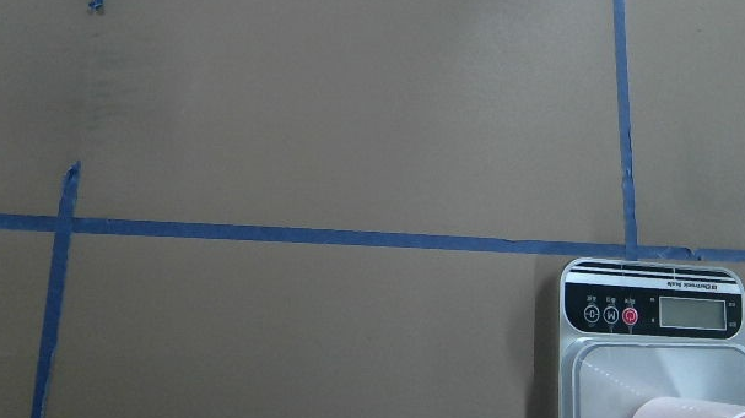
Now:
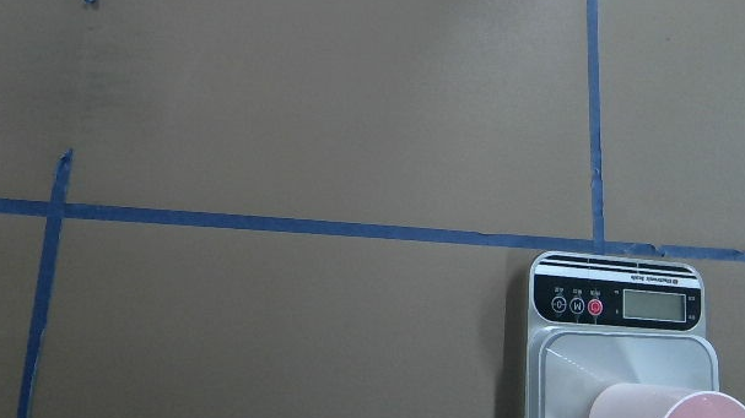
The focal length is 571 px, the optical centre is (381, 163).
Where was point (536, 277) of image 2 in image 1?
[567, 286]
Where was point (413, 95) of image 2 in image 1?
[432, 96]
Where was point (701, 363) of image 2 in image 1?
[744, 374]
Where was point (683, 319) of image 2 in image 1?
[723, 327]
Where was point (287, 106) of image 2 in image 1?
[301, 110]
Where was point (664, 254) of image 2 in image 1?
[701, 258]
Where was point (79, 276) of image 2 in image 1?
[89, 293]
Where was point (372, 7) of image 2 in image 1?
[387, 6]
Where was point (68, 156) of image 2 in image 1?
[75, 168]
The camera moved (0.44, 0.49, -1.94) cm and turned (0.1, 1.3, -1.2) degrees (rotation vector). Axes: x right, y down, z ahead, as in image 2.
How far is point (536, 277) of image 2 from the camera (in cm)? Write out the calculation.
In image 1: (567, 286)
Lens distortion: small
With the camera's turn undone = (567, 286) rotated by (-0.1, -1.3, 1.2) degrees = (550, 290)
Parallax in x = 550 - 536 = 14 px
Pixels from centre = 550 - 381 = 169 px
Depth = (focal length × move right - pixels from centre × move ahead) / parallax = (571 × 0.44 - 169 × (-1.94)) / 14 = (251.24 - (-327.86)) / 14 = 579.1 / 14 = 41.4 cm
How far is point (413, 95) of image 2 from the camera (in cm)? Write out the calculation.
In image 1: (432, 96)
Lens distortion: small
With the camera's turn undone = (432, 96) rotated by (-0.1, -1.3, 1.2) degrees = (420, 98)
Parallax in x = 420 - 413 = 7 px, too small to triangulate
Depth ≈ 44.4 cm
